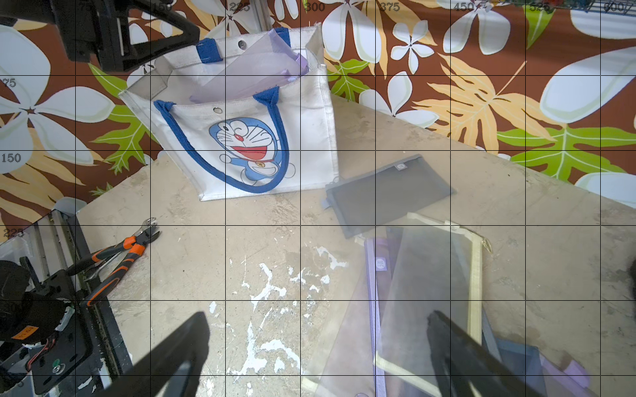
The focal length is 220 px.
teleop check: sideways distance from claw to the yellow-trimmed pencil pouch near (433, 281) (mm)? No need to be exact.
right: 164 millimeters
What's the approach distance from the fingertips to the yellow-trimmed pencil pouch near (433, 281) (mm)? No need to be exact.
173 millimeters
